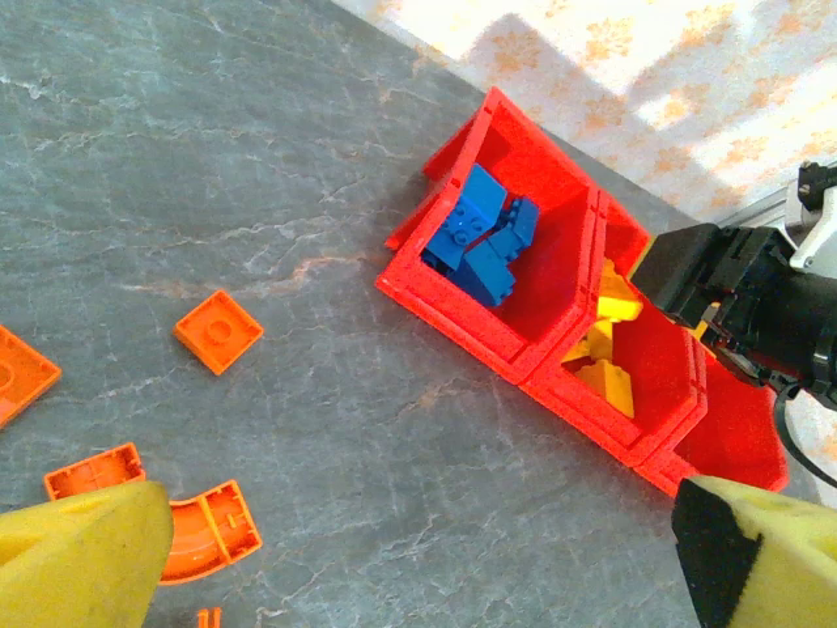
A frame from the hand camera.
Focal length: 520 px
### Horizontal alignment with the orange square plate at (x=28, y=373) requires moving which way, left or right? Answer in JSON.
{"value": "left"}

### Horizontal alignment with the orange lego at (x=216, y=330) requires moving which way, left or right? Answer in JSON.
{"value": "left"}

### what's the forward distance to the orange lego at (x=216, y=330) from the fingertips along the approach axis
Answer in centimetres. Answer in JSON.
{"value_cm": 16.0}

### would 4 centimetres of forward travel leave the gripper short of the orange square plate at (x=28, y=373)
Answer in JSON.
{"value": true}

